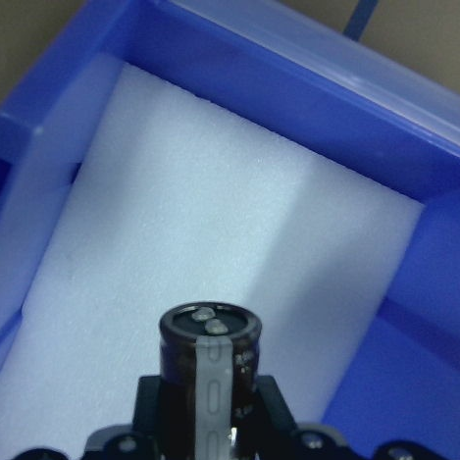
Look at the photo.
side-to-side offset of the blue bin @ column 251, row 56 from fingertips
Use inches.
Roughly 0.9 inches to the right for the blue bin @ column 251, row 56.
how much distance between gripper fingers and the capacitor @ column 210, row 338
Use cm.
The capacitor @ column 210, row 338 is 4.1 centimeters away.
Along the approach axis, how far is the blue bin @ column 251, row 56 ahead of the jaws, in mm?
Approx. 54 millimeters.
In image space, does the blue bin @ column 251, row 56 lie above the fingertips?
Yes.
